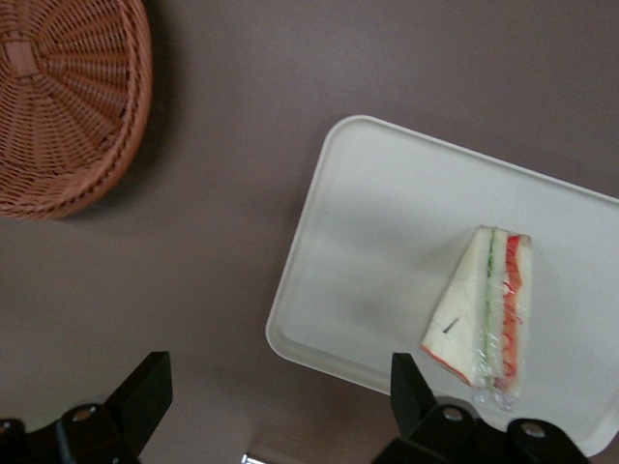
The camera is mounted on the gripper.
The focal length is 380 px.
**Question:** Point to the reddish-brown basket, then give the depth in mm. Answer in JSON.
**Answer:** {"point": [58, 106], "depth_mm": 363}

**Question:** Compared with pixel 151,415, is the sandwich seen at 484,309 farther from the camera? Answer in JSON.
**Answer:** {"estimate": true}

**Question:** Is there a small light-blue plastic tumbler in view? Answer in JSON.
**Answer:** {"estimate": false}

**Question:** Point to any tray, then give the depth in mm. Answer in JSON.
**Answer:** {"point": [387, 232], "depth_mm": 367}

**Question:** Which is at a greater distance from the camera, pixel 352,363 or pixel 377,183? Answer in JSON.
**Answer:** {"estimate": "pixel 352,363"}

